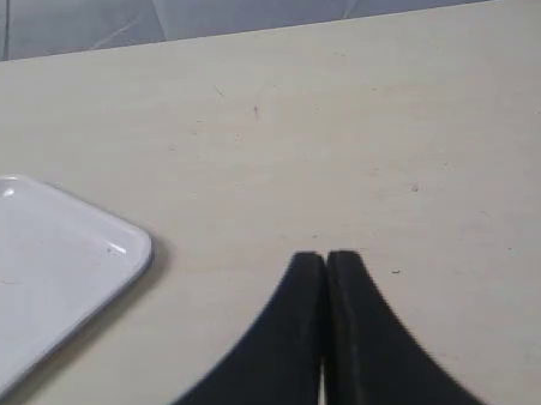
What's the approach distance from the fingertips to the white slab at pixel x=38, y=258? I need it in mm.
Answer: About 245 millimeters.
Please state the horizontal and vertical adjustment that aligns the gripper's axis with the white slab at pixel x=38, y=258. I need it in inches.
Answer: 7.5 inches left / 5.6 inches down.
